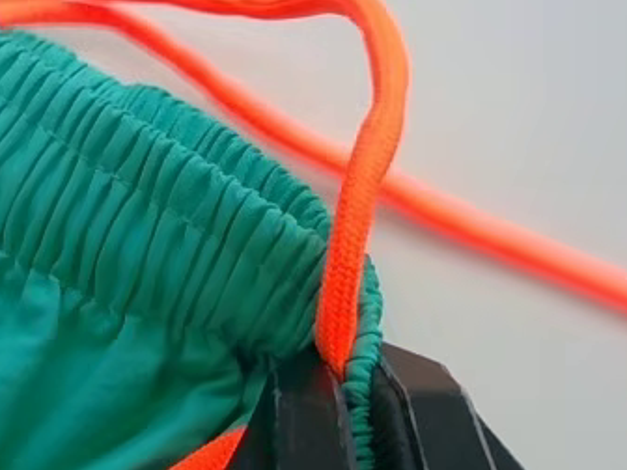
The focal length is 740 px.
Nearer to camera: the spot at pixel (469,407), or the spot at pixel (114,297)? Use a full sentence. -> Of the spot at pixel (469,407) and the spot at pixel (114,297), the lower depth value goes to the spot at pixel (469,407).
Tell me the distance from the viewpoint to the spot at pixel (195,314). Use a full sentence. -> In camera coordinates, the spot at pixel (195,314) has a depth of 9.8 cm.
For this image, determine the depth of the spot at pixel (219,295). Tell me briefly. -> The spot at pixel (219,295) sits 9.7 cm from the camera.
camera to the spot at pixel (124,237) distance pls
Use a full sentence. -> From where the picture was taken, the spot at pixel (124,237) is about 9.8 cm away.
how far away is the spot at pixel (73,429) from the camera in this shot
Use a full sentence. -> From the viewpoint of this photo, the spot at pixel (73,429) is 9.5 cm away.
